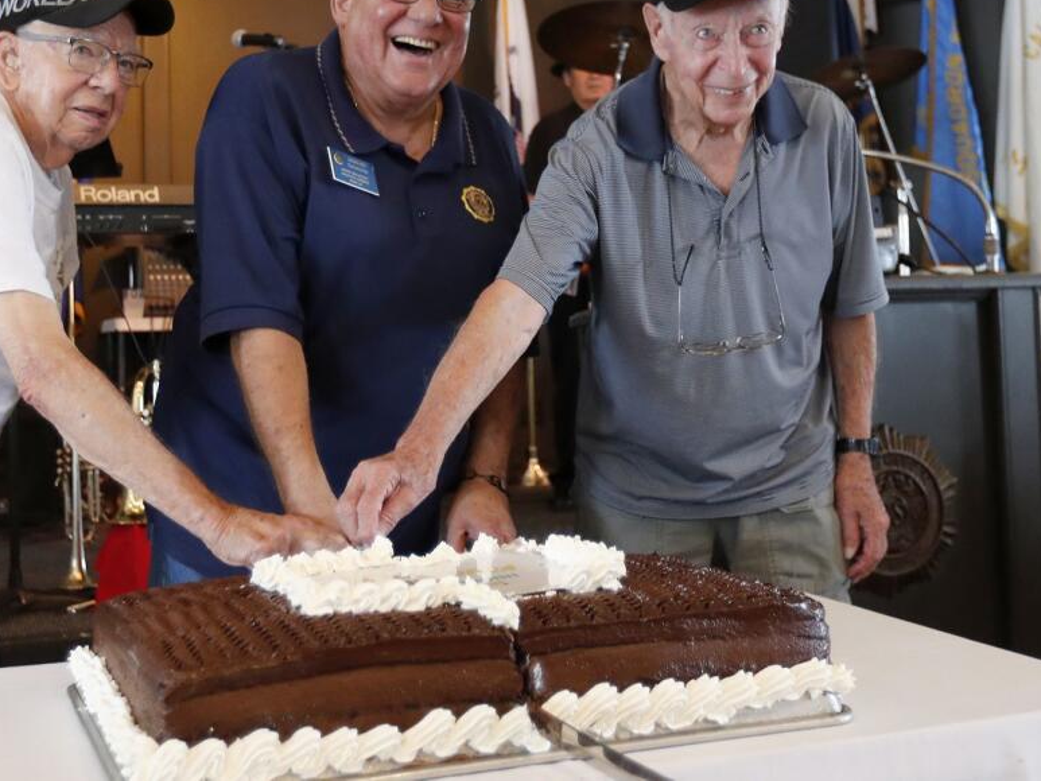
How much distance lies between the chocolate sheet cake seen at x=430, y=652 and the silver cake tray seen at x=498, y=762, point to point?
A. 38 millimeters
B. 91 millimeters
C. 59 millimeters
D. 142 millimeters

D. 142 millimeters

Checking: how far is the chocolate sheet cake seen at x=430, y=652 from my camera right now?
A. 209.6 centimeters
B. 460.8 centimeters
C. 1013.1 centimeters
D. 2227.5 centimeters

A. 209.6 centimeters

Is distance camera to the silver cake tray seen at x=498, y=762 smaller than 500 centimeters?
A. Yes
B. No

A. Yes

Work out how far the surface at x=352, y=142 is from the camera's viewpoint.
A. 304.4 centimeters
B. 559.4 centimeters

A. 304.4 centimeters

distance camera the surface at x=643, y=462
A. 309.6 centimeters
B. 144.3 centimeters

A. 309.6 centimeters

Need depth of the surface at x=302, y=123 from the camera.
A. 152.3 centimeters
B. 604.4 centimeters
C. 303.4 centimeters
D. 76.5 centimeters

C. 303.4 centimeters

